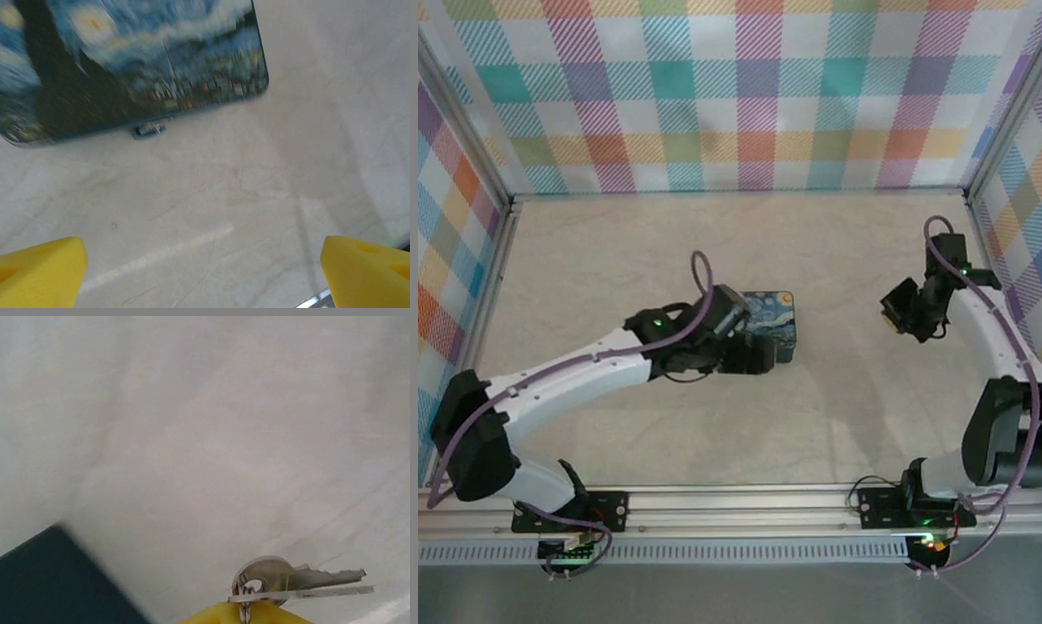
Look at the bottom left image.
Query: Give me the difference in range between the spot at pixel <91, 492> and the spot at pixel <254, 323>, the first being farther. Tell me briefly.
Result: 8.8 centimeters farther.
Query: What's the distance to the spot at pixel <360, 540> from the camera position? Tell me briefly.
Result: That's 18.9 centimeters.
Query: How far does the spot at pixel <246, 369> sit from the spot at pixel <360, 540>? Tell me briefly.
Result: Approximately 9.4 centimeters.
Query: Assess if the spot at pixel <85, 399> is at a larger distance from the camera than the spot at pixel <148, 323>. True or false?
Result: true
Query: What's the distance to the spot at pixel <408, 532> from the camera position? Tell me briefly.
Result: Estimated at 17.6 centimeters.
